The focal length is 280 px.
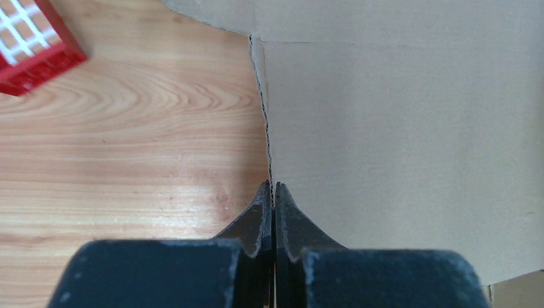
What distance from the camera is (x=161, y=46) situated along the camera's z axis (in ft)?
0.808

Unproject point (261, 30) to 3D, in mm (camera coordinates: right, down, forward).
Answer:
(-14, -110, 241)

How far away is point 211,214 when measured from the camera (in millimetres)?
257

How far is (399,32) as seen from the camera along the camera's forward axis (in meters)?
0.257

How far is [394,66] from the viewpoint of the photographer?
25.7 cm

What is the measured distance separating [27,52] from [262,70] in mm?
194

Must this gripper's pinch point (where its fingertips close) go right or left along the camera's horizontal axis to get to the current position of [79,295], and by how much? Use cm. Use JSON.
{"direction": "left", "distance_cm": 2.0}

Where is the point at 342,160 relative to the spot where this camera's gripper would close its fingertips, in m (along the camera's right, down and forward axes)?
(0.060, -0.014, 0.101)

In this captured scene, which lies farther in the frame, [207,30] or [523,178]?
[523,178]

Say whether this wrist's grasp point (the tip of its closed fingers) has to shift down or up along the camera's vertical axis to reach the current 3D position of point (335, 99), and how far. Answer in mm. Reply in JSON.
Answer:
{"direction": "up", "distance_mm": 68}

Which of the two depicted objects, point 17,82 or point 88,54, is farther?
point 88,54

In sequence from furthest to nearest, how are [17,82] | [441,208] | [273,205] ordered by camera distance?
[441,208] → [17,82] → [273,205]

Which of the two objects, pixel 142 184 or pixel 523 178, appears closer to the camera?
pixel 142 184

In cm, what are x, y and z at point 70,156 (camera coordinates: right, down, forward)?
(-17.9, 0.0, 23.7)

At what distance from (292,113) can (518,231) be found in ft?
0.854

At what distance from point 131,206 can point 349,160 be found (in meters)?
0.200

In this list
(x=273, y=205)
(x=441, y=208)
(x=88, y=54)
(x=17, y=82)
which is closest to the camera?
(x=273, y=205)

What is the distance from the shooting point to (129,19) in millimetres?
241

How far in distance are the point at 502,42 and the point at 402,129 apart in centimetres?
14.0

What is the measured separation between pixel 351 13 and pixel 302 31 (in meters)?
0.050

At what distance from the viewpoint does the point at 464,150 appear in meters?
0.268

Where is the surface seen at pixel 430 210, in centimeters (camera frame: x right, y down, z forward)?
(14.7, 5.2, 26.4)

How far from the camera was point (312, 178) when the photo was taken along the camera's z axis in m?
0.247

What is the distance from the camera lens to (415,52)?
10.23 inches

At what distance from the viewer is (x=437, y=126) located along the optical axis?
26.4cm

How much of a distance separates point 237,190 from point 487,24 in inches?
11.57

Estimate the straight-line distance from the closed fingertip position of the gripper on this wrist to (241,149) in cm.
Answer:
11.8
